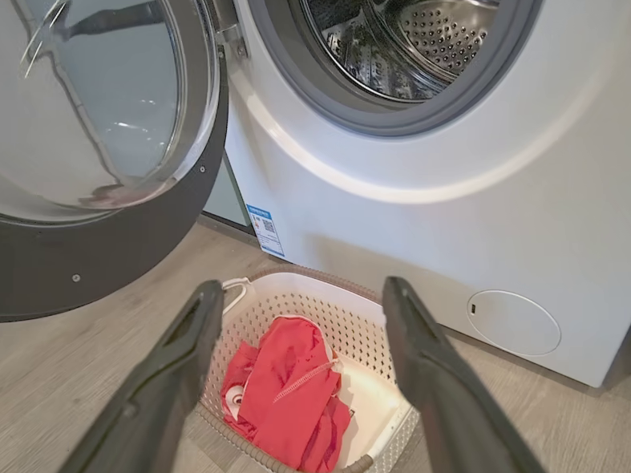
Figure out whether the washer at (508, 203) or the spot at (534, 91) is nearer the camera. The spot at (534, 91).
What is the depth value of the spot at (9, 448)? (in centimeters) Roughly 58 cm.
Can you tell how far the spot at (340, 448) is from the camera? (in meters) Roughly 0.45 m.
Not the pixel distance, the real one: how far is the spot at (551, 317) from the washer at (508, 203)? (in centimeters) Roughly 16 cm.
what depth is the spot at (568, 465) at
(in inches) Roughly 17 in.
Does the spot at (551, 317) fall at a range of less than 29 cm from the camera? No.
